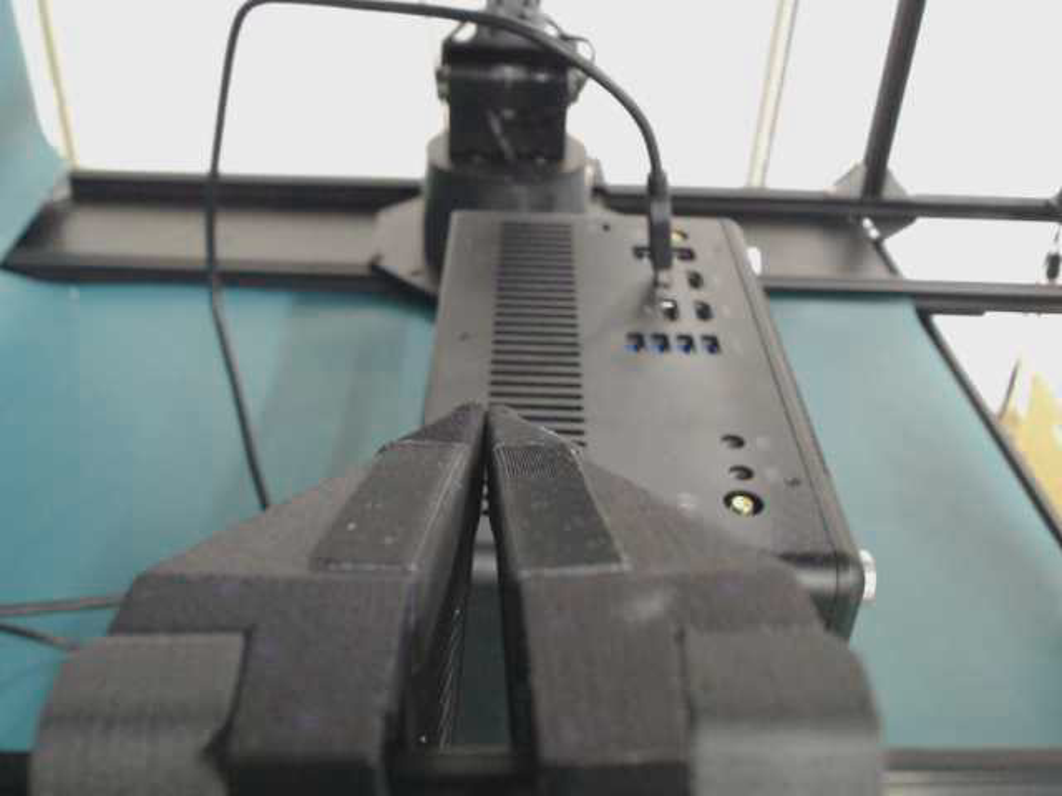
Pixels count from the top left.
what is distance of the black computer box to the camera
33.9 cm
